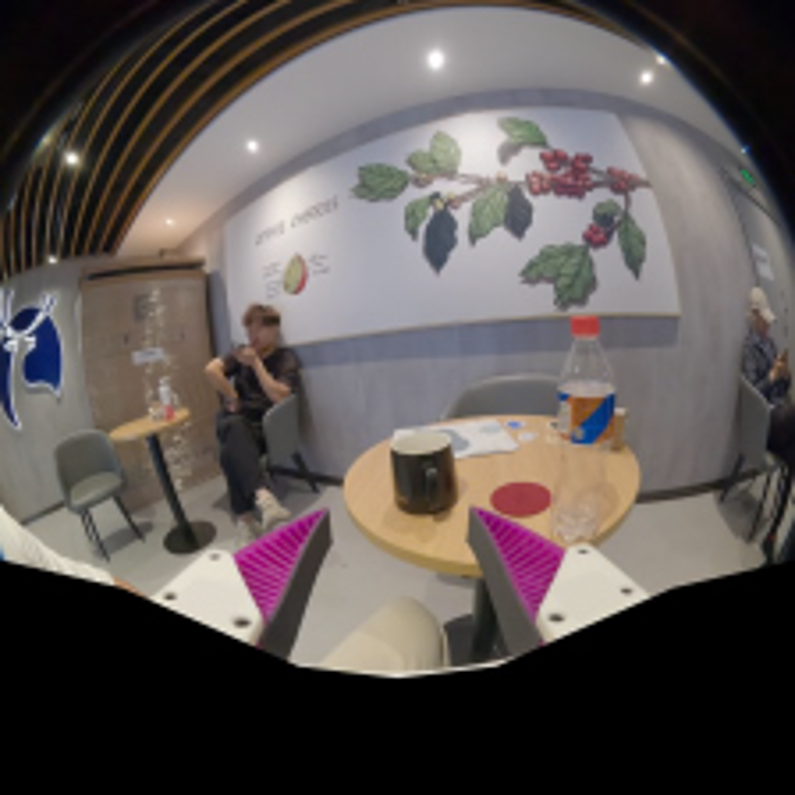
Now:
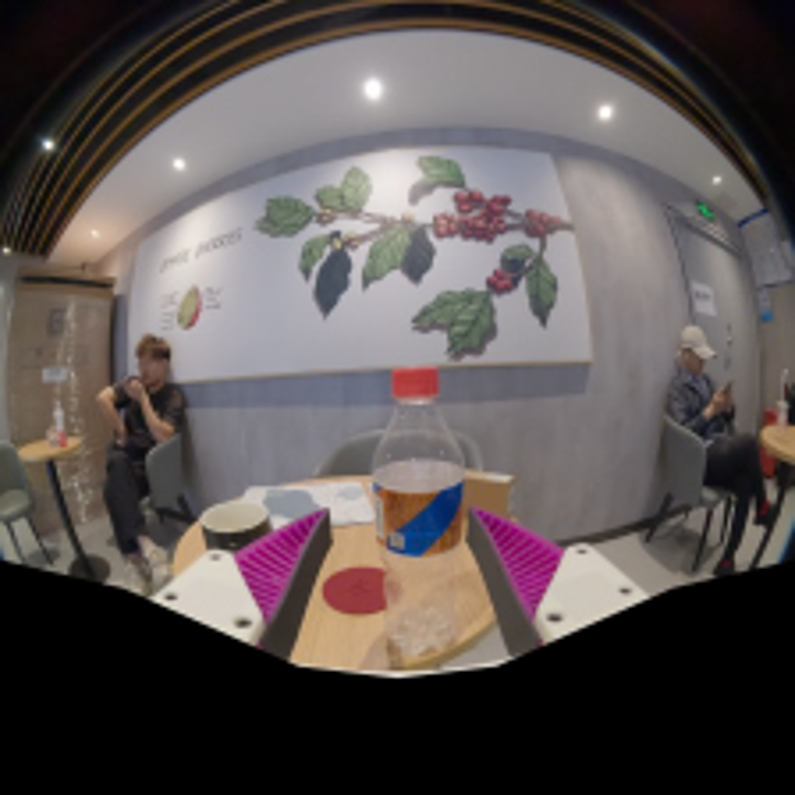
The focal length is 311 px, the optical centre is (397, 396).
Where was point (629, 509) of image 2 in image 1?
[710, 466]
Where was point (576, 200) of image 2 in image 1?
[647, 159]
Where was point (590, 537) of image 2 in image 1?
[676, 491]
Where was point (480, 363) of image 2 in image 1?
[585, 313]
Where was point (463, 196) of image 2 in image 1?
[548, 155]
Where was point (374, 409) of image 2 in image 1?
[489, 358]
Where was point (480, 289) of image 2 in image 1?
[578, 243]
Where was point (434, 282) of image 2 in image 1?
[535, 237]
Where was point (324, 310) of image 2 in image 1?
[435, 267]
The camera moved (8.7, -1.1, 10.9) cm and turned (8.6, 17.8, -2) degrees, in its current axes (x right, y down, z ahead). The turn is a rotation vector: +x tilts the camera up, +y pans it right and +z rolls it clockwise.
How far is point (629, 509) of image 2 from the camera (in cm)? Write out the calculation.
Match in image 1: (710, 466)
Lens distortion: too large to triangulate
Depth ≈ 136.1 cm
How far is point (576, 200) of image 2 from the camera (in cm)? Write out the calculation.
Match in image 1: (647, 159)
Lens distortion: too large to triangulate
Depth ≈ 122.4 cm
